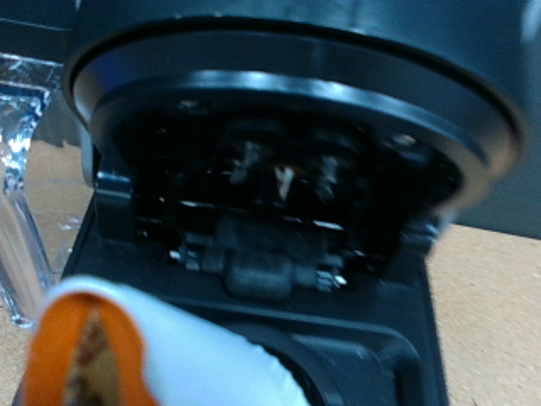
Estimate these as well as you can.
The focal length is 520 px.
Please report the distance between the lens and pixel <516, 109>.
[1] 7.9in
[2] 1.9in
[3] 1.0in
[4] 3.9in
[4]
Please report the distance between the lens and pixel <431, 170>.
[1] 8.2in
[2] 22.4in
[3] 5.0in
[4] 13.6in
[3]
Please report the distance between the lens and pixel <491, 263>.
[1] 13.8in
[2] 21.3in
[2]
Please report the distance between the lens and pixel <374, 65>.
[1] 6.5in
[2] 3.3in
[2]
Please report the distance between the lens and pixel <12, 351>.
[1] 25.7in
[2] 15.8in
[2]
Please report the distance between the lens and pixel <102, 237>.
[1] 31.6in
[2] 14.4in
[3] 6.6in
[3]
